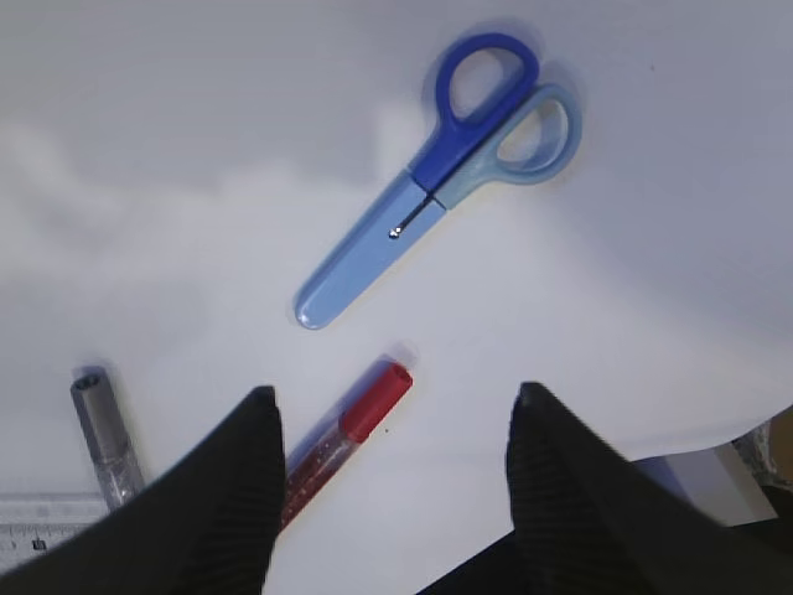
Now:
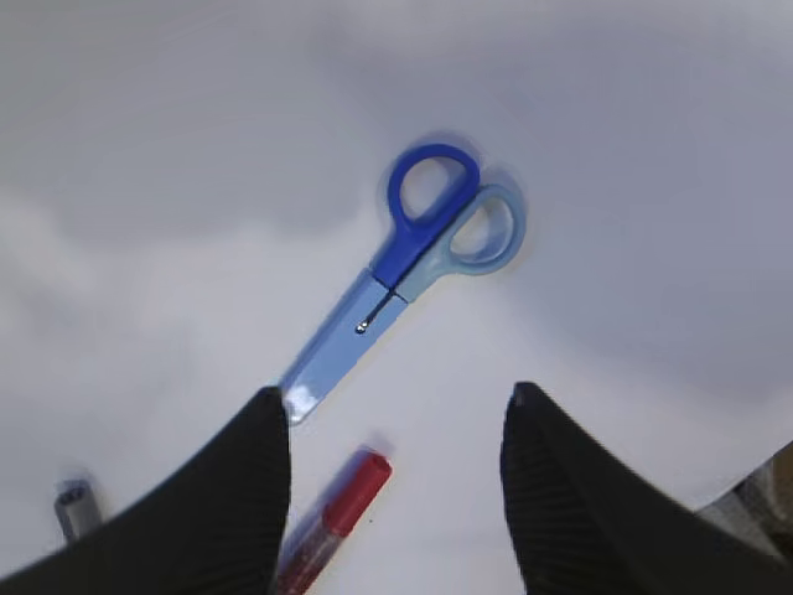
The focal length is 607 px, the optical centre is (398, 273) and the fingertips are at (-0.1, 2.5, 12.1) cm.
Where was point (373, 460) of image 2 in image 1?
[394, 370]
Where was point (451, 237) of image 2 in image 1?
[499, 142]
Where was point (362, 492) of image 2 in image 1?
[380, 402]
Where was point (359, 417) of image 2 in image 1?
[385, 325]
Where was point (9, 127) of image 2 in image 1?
out of view
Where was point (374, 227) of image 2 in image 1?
[418, 123]
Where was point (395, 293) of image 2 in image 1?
[434, 198]
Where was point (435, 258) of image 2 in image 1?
[480, 164]
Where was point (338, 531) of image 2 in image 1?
[354, 437]
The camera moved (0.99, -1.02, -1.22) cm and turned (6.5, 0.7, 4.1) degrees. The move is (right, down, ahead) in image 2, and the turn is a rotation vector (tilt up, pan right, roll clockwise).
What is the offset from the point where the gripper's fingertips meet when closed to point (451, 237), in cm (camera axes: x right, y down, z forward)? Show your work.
Match in image 1: (499, 142)
Lens distortion: small
Without the rotation = (499, 142) rotated by (-6.5, -0.7, -4.1) degrees = (483, 206)
Disparity in x = 483 − 451 = 32 px
Pixels from centre = 483 − 398 = 85 px
Depth = (focal length × move right − pixels from centre × move ahead) ÷ disparity = (607 × 0.99 − 85 × (-1.22)) ÷ 32 = (600.93 − (-103.7)) ÷ 32 = 704.63 ÷ 32 = 22.0 cm
Right of the camera = (x − centre x) × depth ÷ focal length = (451 − 398) × 22.0 ÷ 607 = 1.9 cm
Down from the camera = (y − centre y) × depth ÷ focal length = (237 − 273) × 22.0 ÷ 607 = -1.3 cm
Offset = (right, down, depth) − fingertips = (1.9, -1.3, 22.0) − (-0.1, 2.5, 12.1) = (2.0, -3.8, 9.9) cm
Between the fingers? no
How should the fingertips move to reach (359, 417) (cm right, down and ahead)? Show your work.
Match in image 1: (385, 325)
Lens distortion: small
Without the rotation = (385, 325) rotated by (-6.5, -0.7, -4.1) degrees = (384, 396)
Disparity in x = 384 − 359 = 25 px
Pixels from centre = 384 − 398 = -14 px
Depth = (focal length × move right − pixels from centre × move ahead) ÷ disparity = (607 × 0.99 − (-14) × (-1.22)) ÷ 25 = (600.93 − 17.08) ÷ 25 = 583.85 ÷ 25 = 23.4 cm
Right of the camera = (x − centre x) × depth ÷ focal length = (359 − 398) × 23.4 ÷ 607 = -1.5 cm
Down from the camera = (y − centre y) × depth ÷ focal length = (417 − 273) × 23.4 ÷ 607 = 5.6 cm
Offset = (right, down, depth) − fingertips = (-1.5, 5.6, 23.4) − (-0.1, 2.5, 12.1) = (-1.4, 3.1, 11.3) cm
Between the fingers? no
